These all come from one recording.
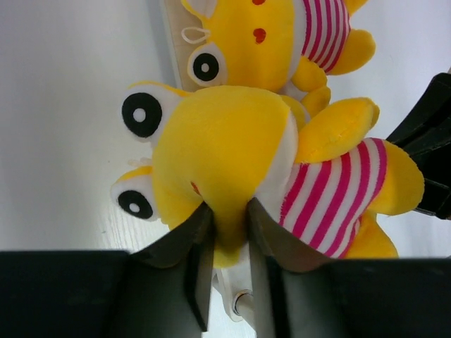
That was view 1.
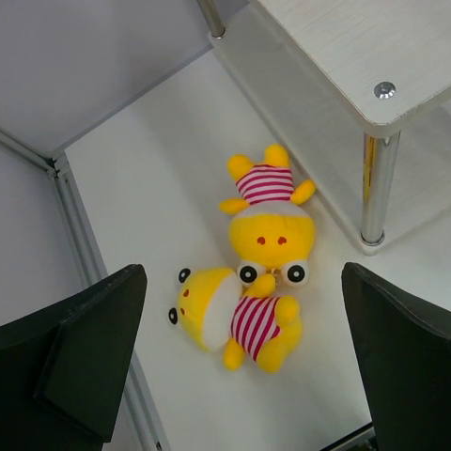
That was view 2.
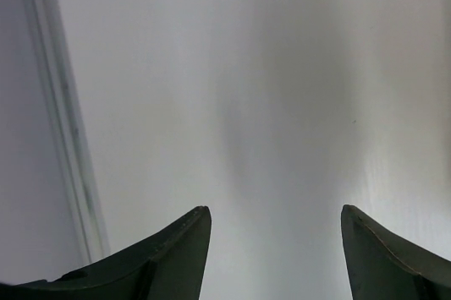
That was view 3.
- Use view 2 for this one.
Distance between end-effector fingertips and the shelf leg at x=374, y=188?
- roughly 21.4cm
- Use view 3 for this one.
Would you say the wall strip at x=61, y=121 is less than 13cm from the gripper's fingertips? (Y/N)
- N
